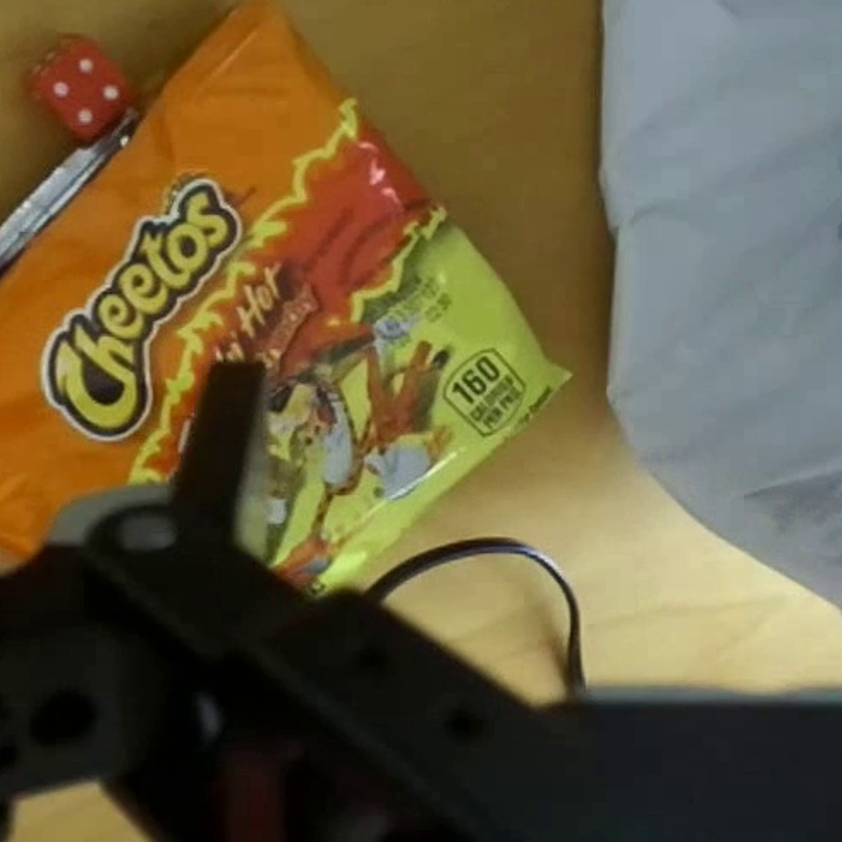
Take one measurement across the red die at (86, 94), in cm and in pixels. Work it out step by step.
Physical size ≈ 1.9 cm
Edges: (48, 53), (116, 126)
Apparent size = √((116 - 48)² + (126 - 53)²) = 100 px
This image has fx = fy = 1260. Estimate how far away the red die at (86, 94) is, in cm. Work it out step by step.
Depth = focal length · physical size / apparent size = 1260 · 1.9 / 100 = 23.9 cm
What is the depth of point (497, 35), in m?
0.311
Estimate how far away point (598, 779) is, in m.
0.076
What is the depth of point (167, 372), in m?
0.267
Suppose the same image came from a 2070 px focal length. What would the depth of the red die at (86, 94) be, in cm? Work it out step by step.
Depth = focal length · physical size / apparent size = 2070 · 1.9 / 100 = 39.3 cm
